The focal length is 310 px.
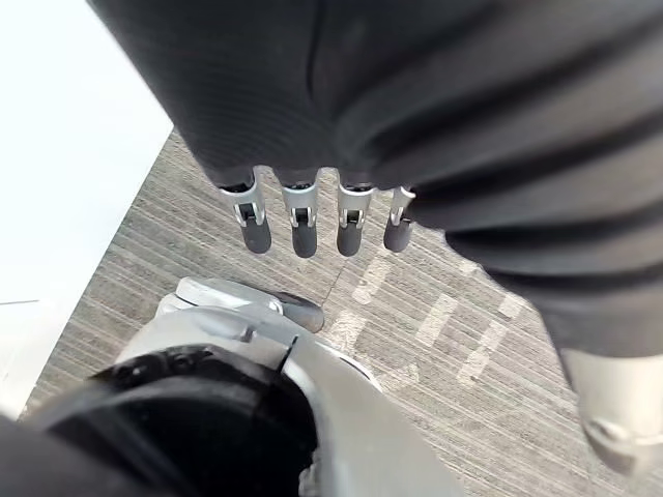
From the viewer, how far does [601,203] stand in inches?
2.06

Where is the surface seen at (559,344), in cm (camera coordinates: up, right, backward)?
(-2.0, 5.0, -7.1)

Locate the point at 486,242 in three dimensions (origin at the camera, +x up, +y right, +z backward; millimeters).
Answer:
(3, 31, -66)

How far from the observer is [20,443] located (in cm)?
6.7

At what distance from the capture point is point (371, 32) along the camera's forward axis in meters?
0.046

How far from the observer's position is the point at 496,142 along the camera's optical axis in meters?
0.054

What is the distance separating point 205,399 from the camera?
73mm

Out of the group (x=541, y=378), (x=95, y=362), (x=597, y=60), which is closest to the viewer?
(x=597, y=60)

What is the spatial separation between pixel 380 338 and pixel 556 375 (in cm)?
41.6

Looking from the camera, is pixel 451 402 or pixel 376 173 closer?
pixel 376 173

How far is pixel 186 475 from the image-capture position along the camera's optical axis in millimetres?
90

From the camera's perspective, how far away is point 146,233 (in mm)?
604

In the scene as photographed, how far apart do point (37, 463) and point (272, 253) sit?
0.565 meters

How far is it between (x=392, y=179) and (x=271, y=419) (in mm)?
61

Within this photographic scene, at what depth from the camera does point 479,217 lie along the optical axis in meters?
0.063

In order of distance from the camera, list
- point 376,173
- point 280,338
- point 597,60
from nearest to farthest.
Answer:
point 597,60
point 376,173
point 280,338

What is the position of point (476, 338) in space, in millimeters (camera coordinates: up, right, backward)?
(-176, 300, -683)

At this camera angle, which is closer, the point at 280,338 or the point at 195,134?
the point at 195,134

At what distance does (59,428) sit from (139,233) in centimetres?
60.7

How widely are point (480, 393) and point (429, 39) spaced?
2.559 ft

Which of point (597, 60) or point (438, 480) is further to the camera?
point (438, 480)

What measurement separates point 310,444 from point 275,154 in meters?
0.070

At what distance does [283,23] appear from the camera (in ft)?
0.159
